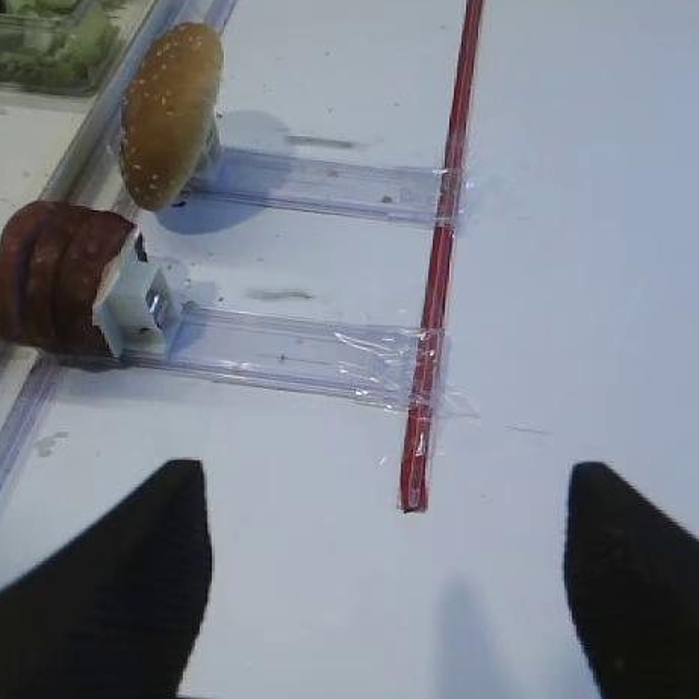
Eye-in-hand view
Along the gripper's pointing direction, the patties seen at (52, 274) lies ahead of the fingertips by 179 mm.
I need to move sideways to line up with the patties seen at (52, 274), and the move is 130 mm to the left.
